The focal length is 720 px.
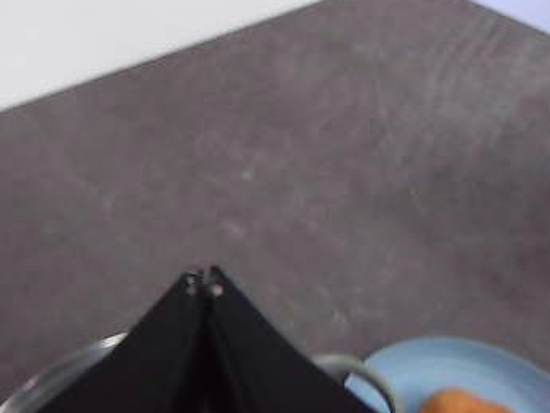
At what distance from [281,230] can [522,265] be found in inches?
8.96

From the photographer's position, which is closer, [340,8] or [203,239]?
[203,239]

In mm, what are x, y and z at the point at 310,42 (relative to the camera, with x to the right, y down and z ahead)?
(51, -236, 1034)

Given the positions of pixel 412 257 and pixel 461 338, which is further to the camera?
pixel 412 257

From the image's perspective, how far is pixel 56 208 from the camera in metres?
0.738

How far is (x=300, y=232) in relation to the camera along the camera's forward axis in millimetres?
734

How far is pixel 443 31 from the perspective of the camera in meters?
1.076

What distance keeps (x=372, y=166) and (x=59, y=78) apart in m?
0.409

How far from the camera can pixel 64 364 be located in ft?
1.427

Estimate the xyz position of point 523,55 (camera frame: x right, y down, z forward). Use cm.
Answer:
(34.2, -21.1, 102.9)

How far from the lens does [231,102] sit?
0.904 m

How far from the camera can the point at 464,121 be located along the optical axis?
89.6 centimetres

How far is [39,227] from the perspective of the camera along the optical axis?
2.348ft

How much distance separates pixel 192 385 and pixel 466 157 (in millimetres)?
772

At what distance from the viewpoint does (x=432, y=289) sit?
2.264ft

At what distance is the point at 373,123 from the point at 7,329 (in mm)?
485

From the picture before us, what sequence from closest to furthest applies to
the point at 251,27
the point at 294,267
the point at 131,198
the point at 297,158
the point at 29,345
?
the point at 29,345, the point at 294,267, the point at 131,198, the point at 297,158, the point at 251,27
